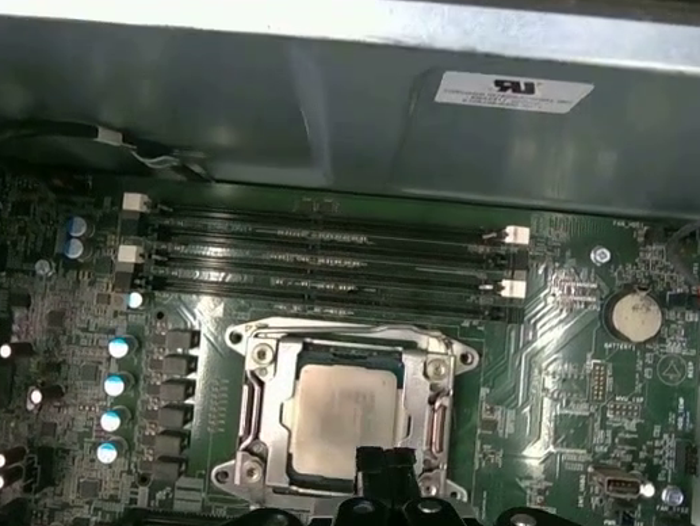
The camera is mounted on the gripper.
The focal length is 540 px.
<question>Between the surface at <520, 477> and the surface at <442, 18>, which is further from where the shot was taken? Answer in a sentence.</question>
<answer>In this photo, of the surface at <442, 18> and the surface at <520, 477>, the more distant one is the surface at <520, 477>.</answer>
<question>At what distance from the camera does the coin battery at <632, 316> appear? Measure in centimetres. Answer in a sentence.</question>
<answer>The coin battery at <632, 316> is at a depth of 21.3 centimetres.</answer>
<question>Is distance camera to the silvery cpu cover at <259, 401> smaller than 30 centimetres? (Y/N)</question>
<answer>Y</answer>
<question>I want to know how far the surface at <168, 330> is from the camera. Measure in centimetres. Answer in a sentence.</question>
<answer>Measured from the camera, the surface at <168, 330> is 21.4 centimetres away.</answer>
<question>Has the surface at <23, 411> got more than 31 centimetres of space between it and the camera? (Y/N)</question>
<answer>N</answer>
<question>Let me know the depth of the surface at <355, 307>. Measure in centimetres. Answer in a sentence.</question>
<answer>The z-distance from the camera to the surface at <355, 307> is 21.8 centimetres.</answer>
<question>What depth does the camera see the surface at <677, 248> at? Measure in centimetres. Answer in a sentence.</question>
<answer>Seen from the camera, the surface at <677, 248> lies at a depth of 21.9 centimetres.</answer>
